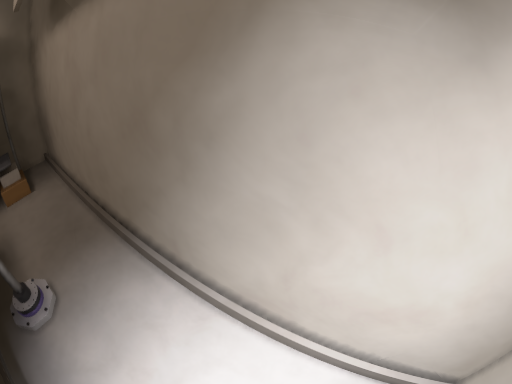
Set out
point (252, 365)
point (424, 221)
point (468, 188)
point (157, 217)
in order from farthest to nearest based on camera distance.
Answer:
point (157, 217)
point (252, 365)
point (424, 221)
point (468, 188)

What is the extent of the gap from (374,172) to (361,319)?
611mm

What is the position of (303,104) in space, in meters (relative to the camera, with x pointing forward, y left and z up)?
(0.520, -0.113, 0.207)

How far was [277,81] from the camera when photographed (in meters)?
0.523

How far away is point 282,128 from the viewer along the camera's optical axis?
22.75 inches

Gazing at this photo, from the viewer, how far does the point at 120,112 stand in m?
0.914

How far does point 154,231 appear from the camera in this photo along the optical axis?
1.253 meters

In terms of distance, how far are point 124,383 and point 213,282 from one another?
0.727 m

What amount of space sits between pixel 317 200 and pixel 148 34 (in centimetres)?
79.8

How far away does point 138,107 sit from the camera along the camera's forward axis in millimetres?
830

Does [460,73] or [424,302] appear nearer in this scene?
[460,73]

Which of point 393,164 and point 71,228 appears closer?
point 393,164

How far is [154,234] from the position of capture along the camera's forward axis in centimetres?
127.4

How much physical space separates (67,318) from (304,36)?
1642 mm

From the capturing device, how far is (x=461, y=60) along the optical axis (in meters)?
0.285

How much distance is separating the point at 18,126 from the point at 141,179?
2.630m

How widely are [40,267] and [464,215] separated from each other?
2.182 m

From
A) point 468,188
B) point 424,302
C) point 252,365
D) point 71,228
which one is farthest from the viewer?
point 71,228

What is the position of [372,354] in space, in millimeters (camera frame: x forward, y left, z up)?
(827, -555, -775)

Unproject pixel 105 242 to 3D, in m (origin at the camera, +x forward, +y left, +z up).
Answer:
(1.394, 1.068, -0.358)

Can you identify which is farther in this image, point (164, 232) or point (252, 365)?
point (164, 232)

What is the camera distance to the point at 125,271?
123.6 cm

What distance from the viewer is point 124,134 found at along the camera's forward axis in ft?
3.187
